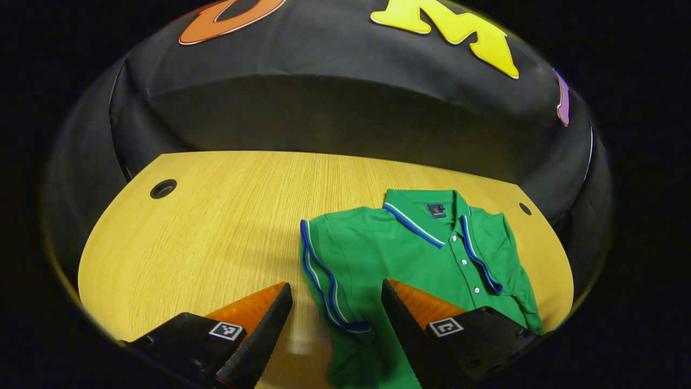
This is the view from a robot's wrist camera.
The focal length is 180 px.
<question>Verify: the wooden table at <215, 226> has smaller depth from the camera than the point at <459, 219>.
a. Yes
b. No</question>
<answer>a</answer>
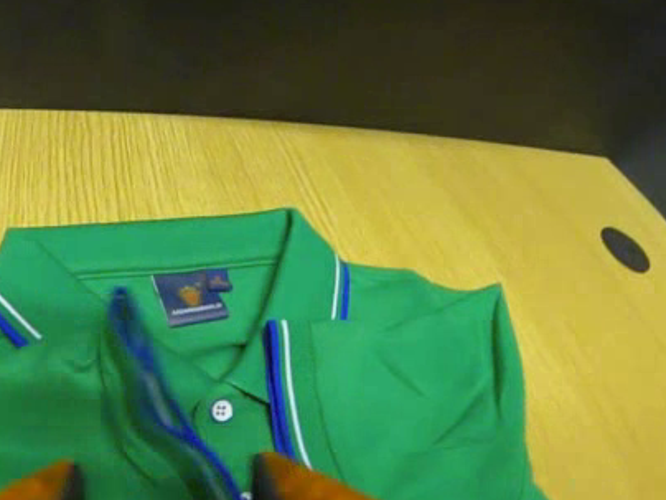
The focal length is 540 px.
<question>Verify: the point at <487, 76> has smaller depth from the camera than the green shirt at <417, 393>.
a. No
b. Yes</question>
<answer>a</answer>
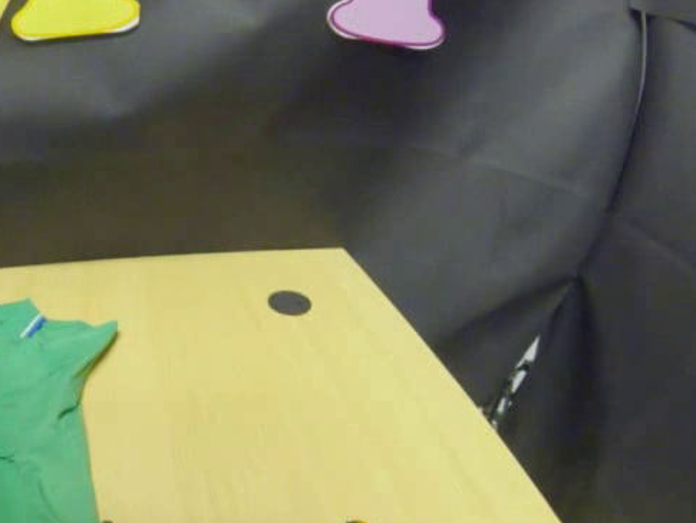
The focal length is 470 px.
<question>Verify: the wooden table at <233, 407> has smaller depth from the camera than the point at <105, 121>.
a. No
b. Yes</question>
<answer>b</answer>
